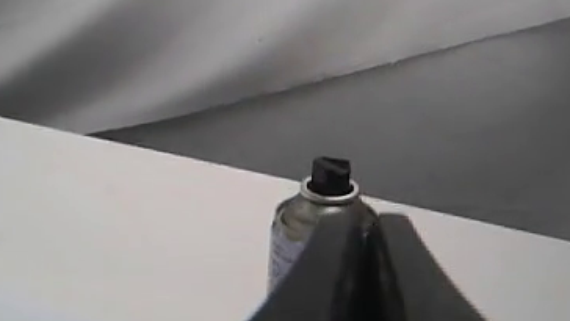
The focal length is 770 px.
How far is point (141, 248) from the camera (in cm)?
62.6
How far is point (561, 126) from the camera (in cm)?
97.7
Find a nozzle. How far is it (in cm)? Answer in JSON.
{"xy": [329, 173], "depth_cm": 41.2}
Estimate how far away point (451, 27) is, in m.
0.972
